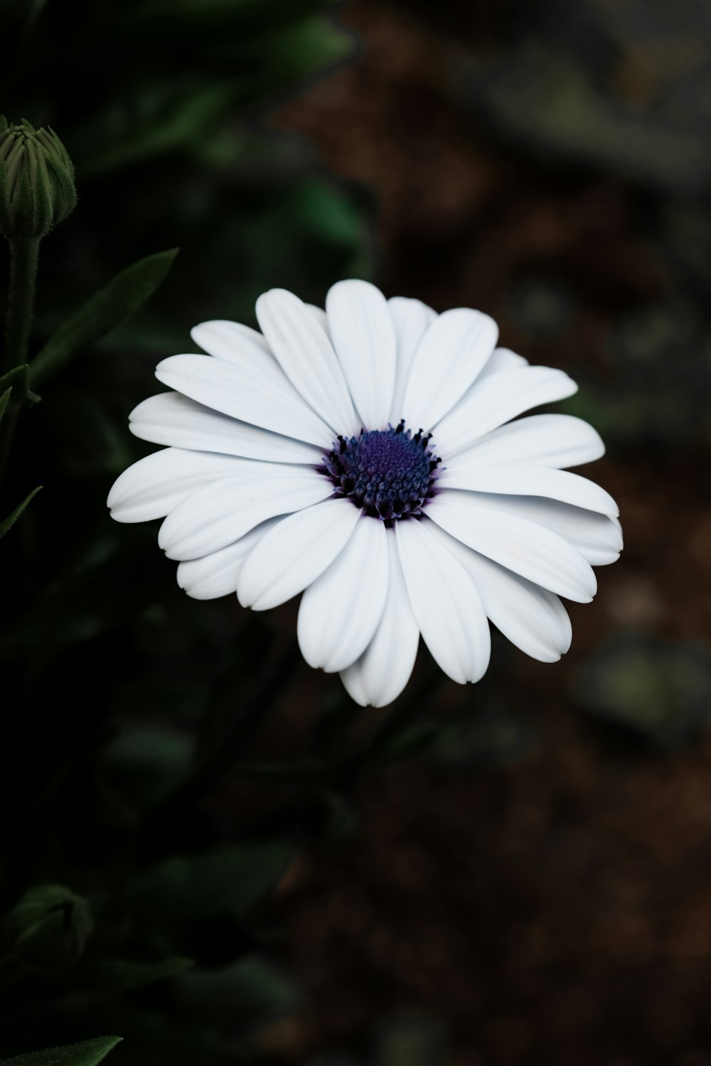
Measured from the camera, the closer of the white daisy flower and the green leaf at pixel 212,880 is the white daisy flower.
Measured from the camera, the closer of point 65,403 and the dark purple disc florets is the dark purple disc florets.
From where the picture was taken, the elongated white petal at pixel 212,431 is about 7.6 in away.
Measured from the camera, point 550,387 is 8.1 in away.
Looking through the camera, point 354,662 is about 7.1 in away.
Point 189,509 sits 7.2 in from the camera.
